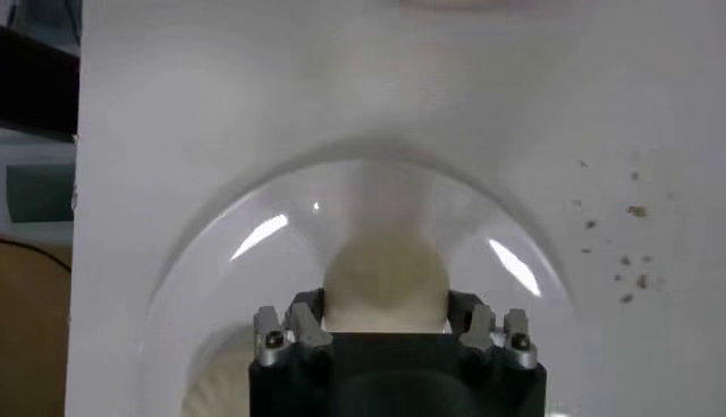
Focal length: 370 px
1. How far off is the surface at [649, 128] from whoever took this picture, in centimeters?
32 cm
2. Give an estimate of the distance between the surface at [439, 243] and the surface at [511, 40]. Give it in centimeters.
19 cm
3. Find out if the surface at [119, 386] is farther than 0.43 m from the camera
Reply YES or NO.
NO
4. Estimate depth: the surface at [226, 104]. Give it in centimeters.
31 cm
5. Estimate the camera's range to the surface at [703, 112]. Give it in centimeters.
32 cm
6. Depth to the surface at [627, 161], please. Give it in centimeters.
32 cm
